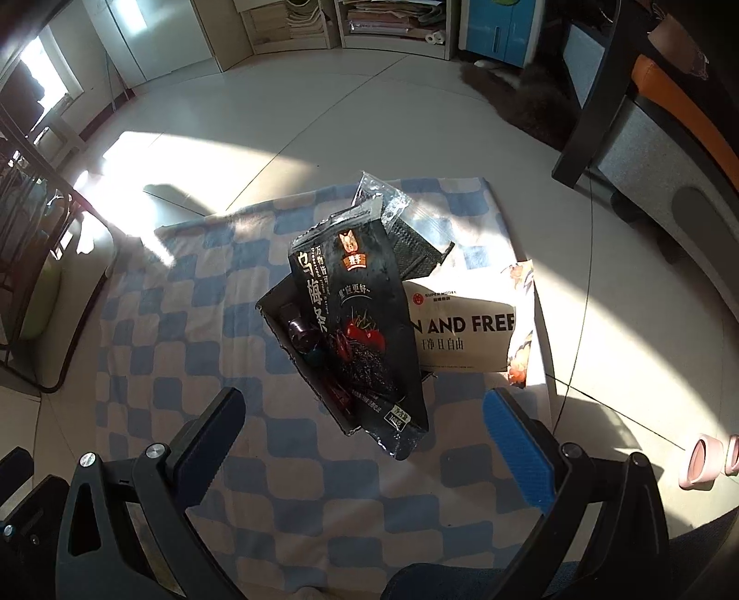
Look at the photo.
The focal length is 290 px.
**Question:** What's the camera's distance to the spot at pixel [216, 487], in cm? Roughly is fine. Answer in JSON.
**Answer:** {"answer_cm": 32}

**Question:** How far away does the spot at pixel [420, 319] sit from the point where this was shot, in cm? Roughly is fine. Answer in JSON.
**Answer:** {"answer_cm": 24}

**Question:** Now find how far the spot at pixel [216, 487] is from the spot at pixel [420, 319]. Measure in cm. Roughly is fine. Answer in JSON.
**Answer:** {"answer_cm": 38}

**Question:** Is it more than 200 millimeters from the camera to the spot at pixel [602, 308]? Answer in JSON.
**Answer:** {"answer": true}

